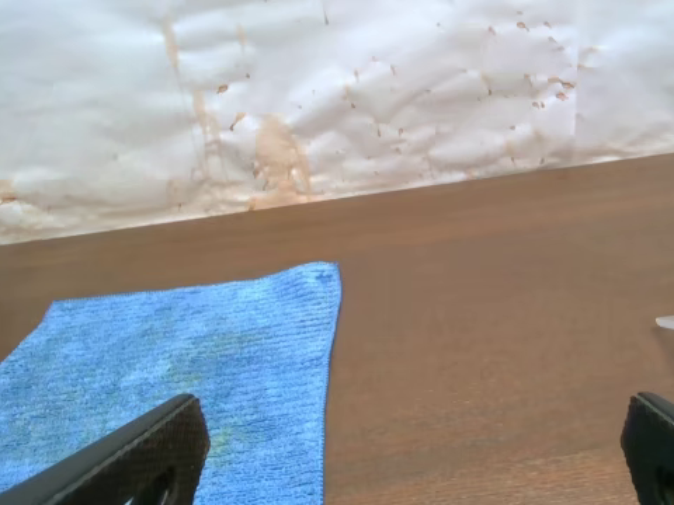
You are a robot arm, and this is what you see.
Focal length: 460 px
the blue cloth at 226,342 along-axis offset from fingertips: 23cm
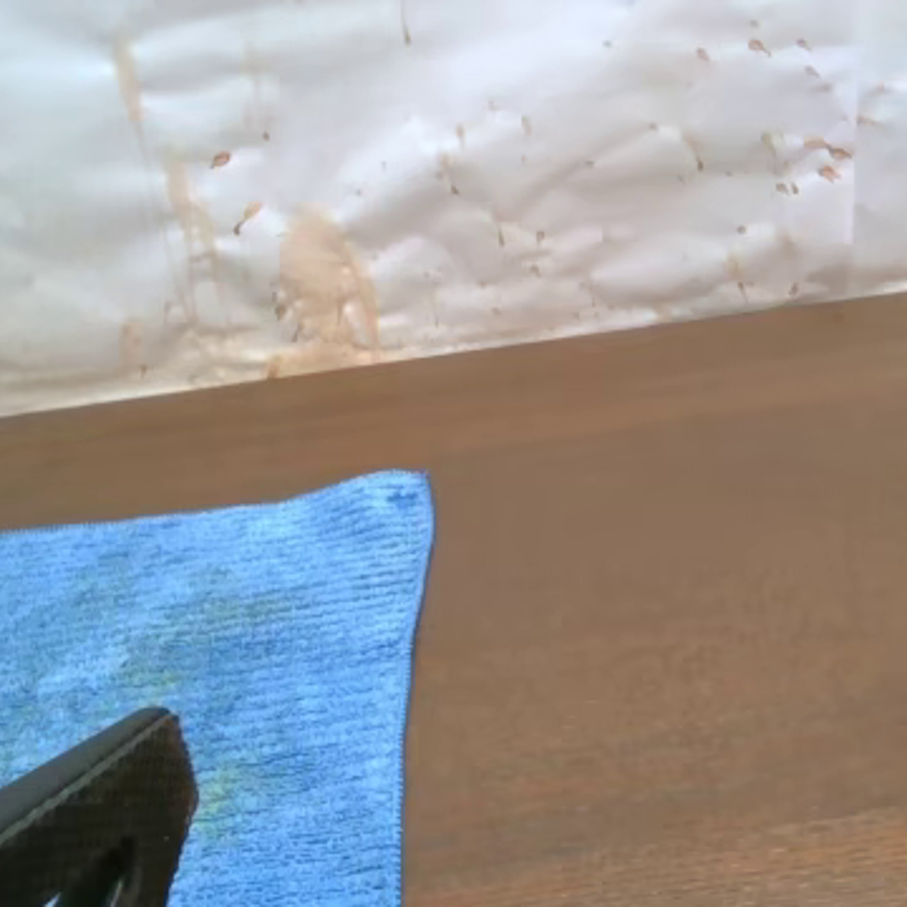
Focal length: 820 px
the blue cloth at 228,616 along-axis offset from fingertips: 23cm
